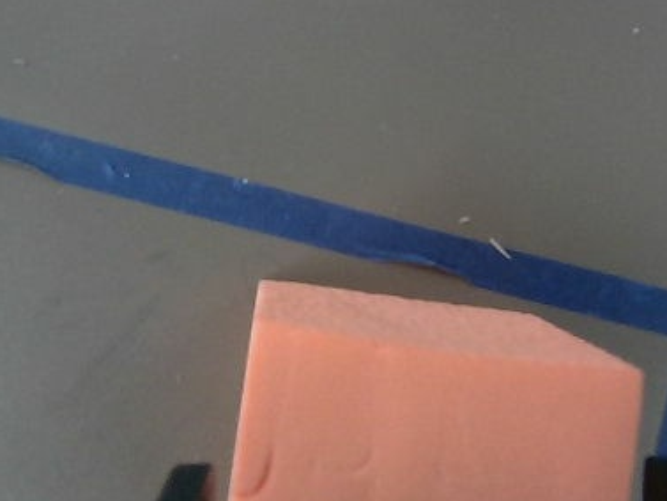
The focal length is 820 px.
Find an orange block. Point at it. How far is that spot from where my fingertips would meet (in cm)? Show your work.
Where the fingertips would meet: pixel (425, 487), depth ≈ 16.0 cm
Orange block: pixel (437, 452), depth ≈ 11.3 cm
Ahead = object depth - fingertip depth = 11.3 - 16.0 = -4.7 cm
Right of the fingertips ≈ -0.2 cm
Down from the fingertips ≈ -2.2 cm
Total distance = sqrt(ahead^2 + right^2 + down^2) = sqrt((-4.7)^2 + (-0.2)^2 + (-2.2)^2) = 5.2 cm
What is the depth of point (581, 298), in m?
0.184
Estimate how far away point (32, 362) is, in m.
0.173
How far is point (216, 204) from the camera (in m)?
0.178
